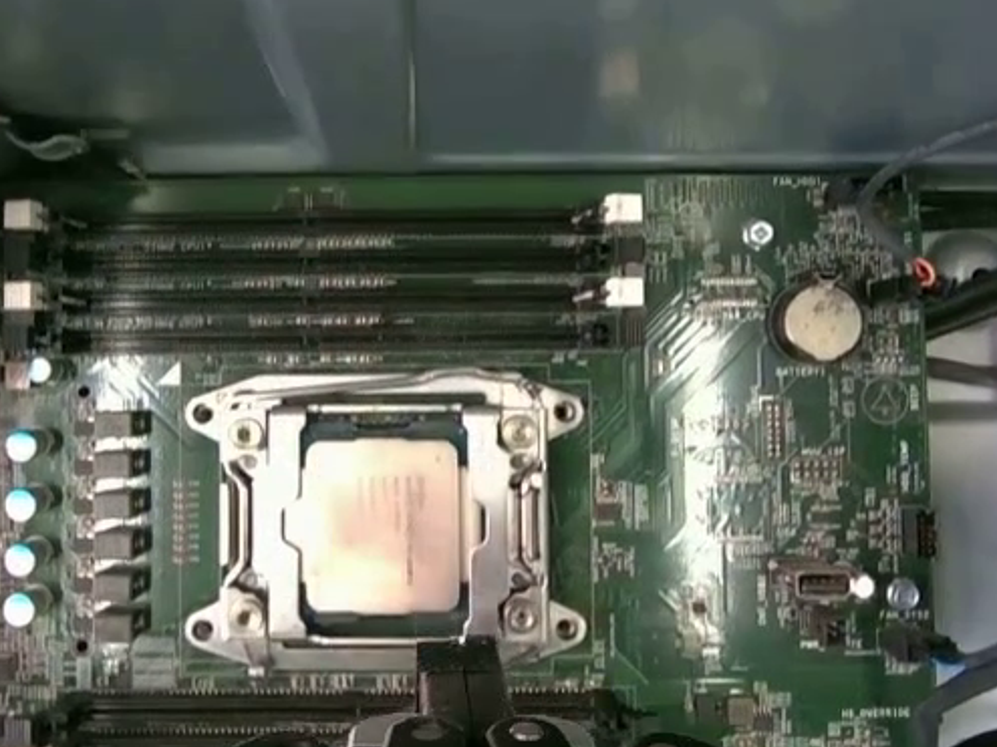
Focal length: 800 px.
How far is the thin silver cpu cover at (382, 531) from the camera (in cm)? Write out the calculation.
True size ≈ 7.1 cm
Opposite edges: (378, 375), (386, 655)
Apparent size = √((386 − 378)² + (655 − 375)²) = 280 px
Distance from the camera = focal length × true size / apparent size = 800 × 7.1 / 280 = 20.3 cm
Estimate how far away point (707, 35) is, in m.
0.137
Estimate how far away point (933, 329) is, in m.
0.220
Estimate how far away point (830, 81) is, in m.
0.157
